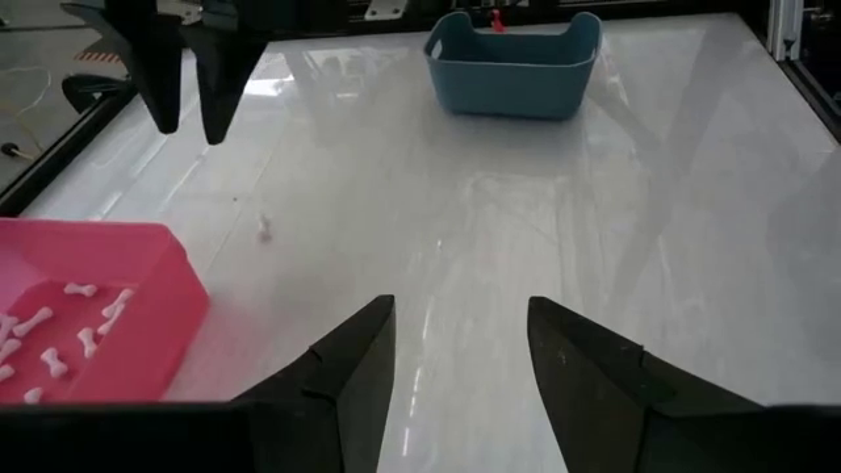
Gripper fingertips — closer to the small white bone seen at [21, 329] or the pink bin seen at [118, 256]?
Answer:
I'd say the pink bin.
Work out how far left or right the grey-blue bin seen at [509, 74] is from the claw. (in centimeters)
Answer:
Maybe 6.1 cm right.
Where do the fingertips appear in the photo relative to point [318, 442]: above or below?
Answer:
The fingertips appear above point [318, 442] in the photo.
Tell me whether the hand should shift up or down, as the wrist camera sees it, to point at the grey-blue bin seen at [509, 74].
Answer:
Should be up.
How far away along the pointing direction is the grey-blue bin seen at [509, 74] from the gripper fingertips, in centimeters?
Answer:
Roughly 29.1 cm.
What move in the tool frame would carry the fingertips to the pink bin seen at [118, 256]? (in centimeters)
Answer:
Go 22.6 cm left, 5.7 cm down and 17.8 cm forward.
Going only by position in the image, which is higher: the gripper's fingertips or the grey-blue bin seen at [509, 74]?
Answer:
In the image, the grey-blue bin seen at [509, 74] appears higher than the gripper's fingertips.
